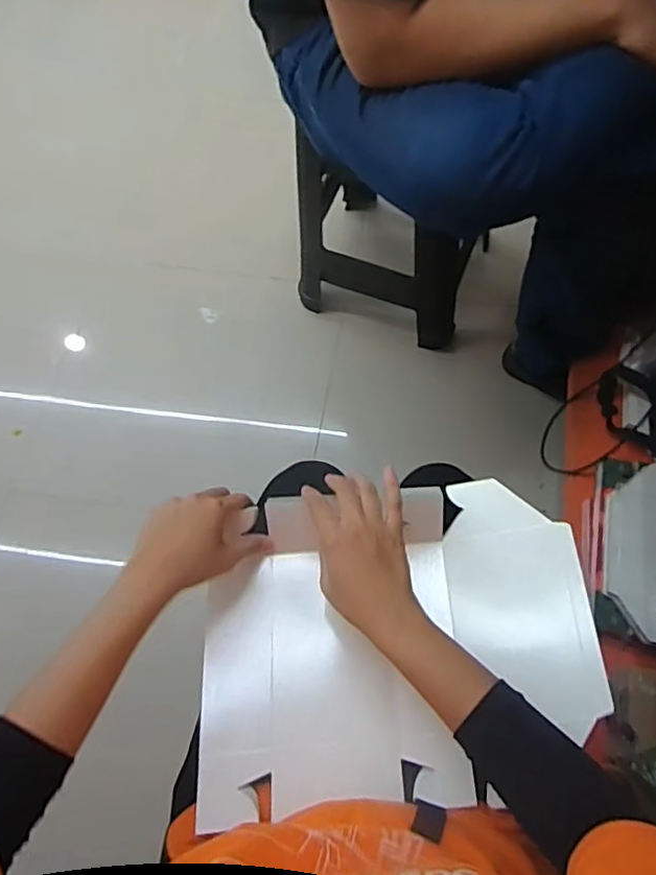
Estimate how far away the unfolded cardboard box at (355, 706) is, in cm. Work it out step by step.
Edges: (200, 691), (611, 691)
True size ≈ 36.9 cm
Size in pixels = 611 - 200 = 411 px
Focal length ≈ 620 px
Distance from the camera = focal length × true size / size in pixels = 620 × 36.9 / 411 = 55.7 cm
